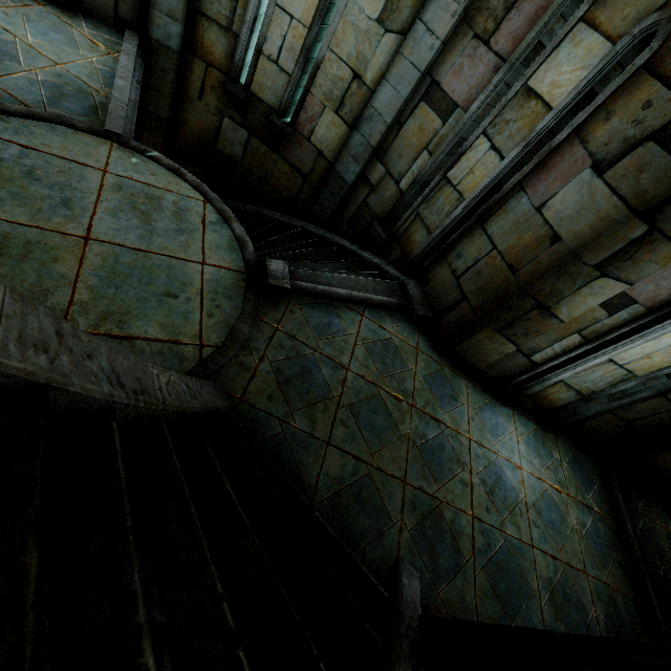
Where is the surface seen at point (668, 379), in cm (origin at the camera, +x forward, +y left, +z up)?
(423, -420, -55)

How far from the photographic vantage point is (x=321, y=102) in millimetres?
5527

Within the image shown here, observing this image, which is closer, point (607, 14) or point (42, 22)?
point (607, 14)

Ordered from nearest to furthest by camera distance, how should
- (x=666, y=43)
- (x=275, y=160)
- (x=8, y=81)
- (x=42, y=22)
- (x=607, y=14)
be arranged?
(x=666, y=43) < (x=607, y=14) < (x=8, y=81) < (x=42, y=22) < (x=275, y=160)

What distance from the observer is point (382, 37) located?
15.5 feet

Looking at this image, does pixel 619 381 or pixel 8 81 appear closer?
pixel 8 81

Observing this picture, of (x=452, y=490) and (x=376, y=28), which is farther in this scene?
(x=376, y=28)

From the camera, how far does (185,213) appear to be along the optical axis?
3.85 meters

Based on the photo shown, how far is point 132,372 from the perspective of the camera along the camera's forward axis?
1578 millimetres

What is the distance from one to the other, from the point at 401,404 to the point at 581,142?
3375mm

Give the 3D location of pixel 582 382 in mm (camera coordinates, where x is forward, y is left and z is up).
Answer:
(4586, -3375, -638)

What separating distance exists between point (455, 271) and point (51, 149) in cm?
483

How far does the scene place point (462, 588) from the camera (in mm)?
3178

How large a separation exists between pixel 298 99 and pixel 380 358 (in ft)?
16.5

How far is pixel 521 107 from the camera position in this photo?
3953mm

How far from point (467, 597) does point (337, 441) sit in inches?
73.7

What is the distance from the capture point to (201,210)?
401cm

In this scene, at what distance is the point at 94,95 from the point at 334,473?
523 centimetres

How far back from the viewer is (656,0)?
9.87 feet

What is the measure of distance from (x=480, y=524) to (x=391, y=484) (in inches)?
48.0

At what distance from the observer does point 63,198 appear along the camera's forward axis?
318 centimetres

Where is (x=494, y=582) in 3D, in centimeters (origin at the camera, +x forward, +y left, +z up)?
(339, -160, -249)

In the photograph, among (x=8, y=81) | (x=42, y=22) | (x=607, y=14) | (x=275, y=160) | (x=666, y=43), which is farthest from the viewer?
(x=275, y=160)
